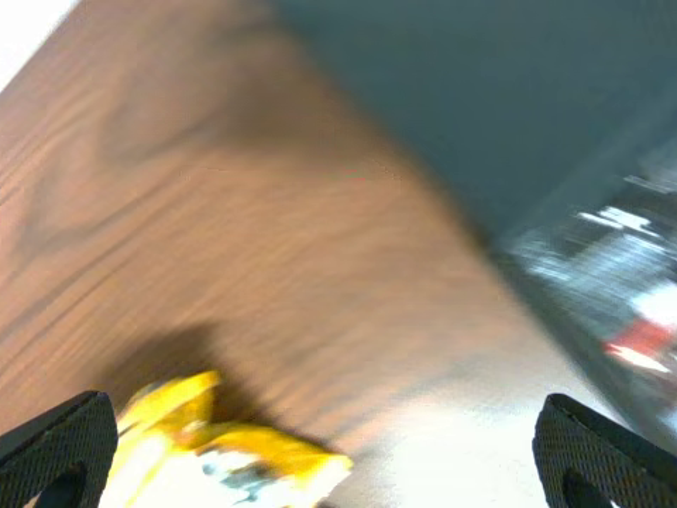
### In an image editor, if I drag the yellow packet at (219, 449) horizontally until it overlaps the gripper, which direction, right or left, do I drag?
right

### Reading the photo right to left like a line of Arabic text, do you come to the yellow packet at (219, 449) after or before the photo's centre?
after

